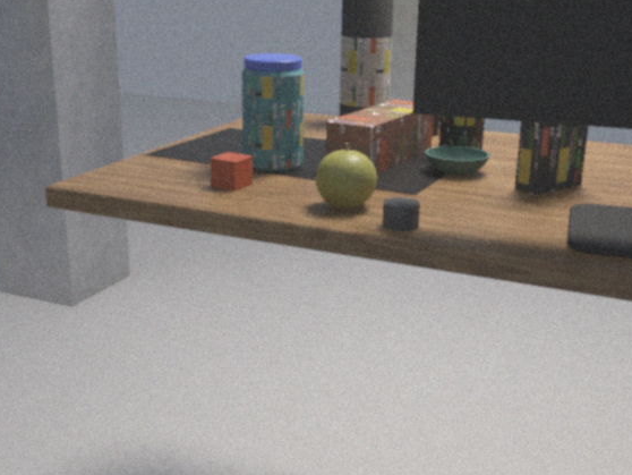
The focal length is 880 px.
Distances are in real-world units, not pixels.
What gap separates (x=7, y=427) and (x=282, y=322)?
35.90 inches

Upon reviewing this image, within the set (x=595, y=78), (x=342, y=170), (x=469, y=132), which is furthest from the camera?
(x=469, y=132)

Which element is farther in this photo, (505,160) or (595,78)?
(505,160)

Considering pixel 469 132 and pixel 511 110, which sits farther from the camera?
pixel 469 132

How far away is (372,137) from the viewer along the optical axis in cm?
119.1

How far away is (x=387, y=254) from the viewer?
3.175 feet

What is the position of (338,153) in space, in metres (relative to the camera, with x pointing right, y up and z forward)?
(0.026, 0.100, 1.049)

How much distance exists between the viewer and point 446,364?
2.476 m

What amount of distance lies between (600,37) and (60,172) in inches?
80.99

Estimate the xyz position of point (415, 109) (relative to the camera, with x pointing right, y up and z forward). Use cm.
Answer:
(11.4, 14.8, 101.1)

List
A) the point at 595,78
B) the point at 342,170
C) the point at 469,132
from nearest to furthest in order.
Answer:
the point at 595,78 < the point at 342,170 < the point at 469,132

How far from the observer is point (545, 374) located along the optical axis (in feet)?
7.959

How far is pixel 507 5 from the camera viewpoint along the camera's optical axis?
947 millimetres

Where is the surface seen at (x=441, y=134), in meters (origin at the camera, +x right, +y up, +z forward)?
(0.187, 0.154, 1.310)

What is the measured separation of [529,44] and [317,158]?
43.5cm

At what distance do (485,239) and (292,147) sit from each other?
1.182 ft

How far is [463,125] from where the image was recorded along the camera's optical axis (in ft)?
4.205

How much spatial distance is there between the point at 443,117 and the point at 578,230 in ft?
1.271

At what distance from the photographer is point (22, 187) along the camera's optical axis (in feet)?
9.053

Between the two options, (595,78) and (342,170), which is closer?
(595,78)

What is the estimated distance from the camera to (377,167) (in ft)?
4.012

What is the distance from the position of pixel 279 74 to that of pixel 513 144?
45.5 cm

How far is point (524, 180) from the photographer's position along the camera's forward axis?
1148 mm
